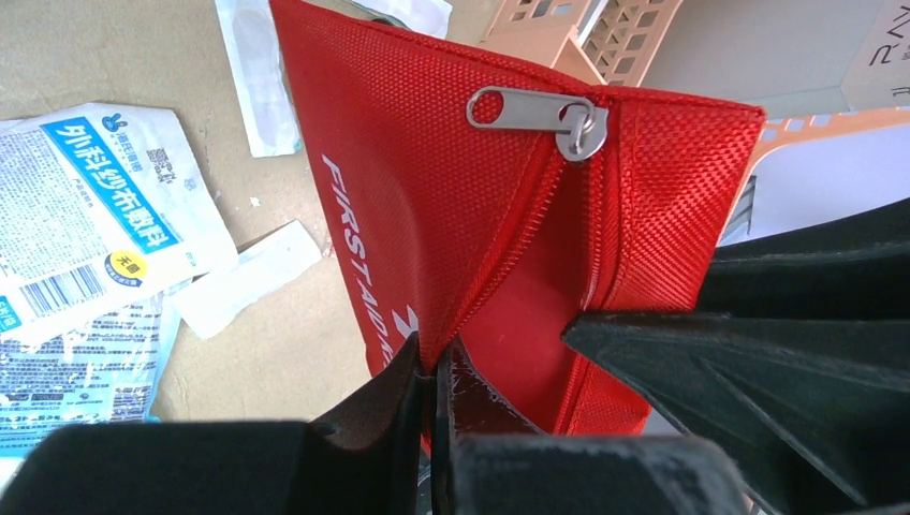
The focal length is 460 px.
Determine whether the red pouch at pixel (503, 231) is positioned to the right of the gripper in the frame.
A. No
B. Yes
B
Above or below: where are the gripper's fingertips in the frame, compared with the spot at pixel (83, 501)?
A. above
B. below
A
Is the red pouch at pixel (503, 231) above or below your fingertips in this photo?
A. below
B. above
B
